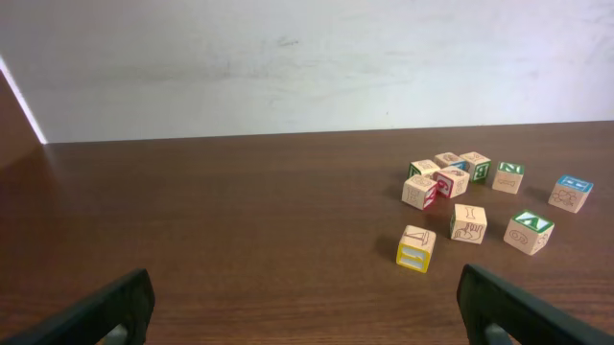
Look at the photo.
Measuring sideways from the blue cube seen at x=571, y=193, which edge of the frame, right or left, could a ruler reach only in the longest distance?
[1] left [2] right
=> 1
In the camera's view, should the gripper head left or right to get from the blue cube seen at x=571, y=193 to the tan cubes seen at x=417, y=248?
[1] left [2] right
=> 1
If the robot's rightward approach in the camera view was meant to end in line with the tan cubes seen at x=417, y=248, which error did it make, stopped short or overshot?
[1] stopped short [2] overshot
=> 1
